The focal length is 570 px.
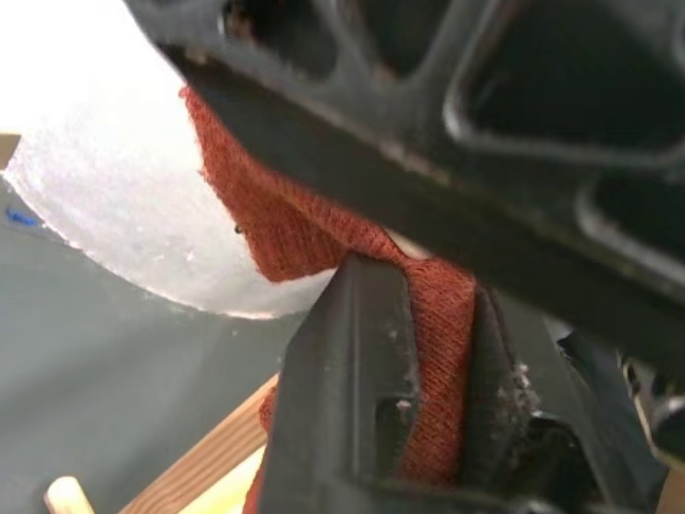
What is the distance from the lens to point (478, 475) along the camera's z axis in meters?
0.064

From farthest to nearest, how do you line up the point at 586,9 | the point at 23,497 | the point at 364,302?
the point at 23,497 → the point at 364,302 → the point at 586,9

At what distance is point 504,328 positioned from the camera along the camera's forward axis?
2.72 inches

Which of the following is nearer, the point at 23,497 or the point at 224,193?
the point at 224,193

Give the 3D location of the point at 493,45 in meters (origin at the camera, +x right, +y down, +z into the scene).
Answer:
(0.015, -0.021, 0.054)

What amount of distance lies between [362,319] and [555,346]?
0.024 m

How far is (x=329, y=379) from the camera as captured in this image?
0.062 meters

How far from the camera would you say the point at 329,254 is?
3.49 inches

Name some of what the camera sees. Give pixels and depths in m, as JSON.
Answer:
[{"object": "rust-red sock", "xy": [287, 218], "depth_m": 0.088}]

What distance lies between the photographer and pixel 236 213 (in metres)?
0.092

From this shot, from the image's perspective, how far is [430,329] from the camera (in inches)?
2.88

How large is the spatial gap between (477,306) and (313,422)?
0.028m

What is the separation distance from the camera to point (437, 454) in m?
0.068

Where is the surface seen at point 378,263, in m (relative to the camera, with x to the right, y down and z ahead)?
(0.005, 0.001, 0.077)

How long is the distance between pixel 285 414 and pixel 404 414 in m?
0.013

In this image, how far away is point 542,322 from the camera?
7.1cm

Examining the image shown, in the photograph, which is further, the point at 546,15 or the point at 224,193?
the point at 224,193
